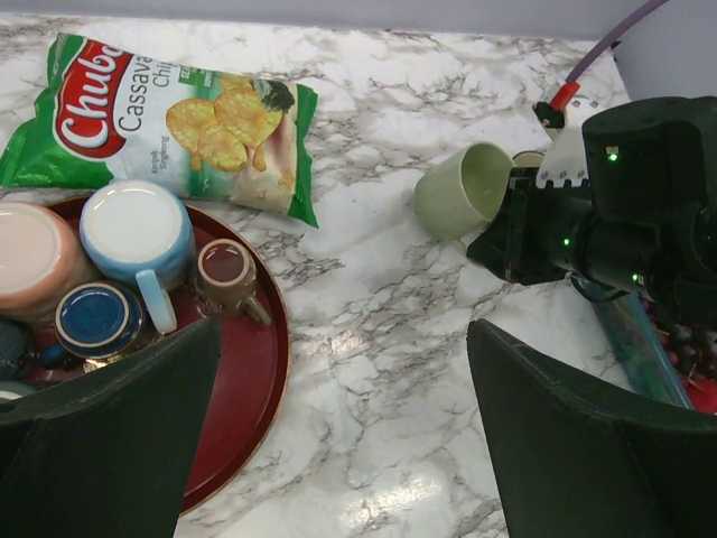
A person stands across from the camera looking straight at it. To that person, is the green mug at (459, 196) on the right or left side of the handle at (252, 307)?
Left.
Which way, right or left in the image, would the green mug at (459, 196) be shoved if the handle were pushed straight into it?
Right.
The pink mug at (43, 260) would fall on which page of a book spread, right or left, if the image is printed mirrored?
Right.
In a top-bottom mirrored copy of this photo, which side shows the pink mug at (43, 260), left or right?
Left.
